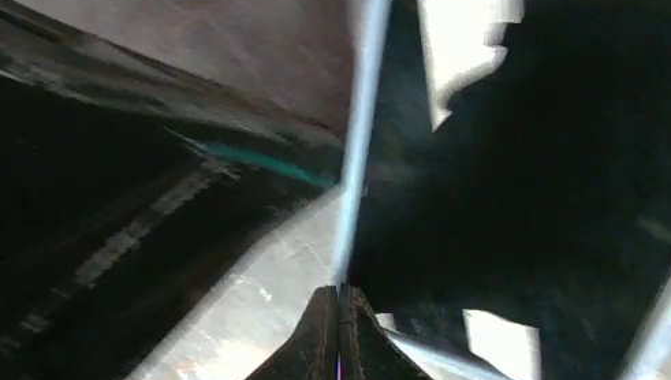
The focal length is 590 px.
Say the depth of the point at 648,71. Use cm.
10.7 cm

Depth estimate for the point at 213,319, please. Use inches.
6.8 in

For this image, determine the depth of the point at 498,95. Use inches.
4.6 in

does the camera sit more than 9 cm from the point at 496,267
Yes

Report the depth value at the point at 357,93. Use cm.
13.1 cm

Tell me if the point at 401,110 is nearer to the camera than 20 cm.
Yes

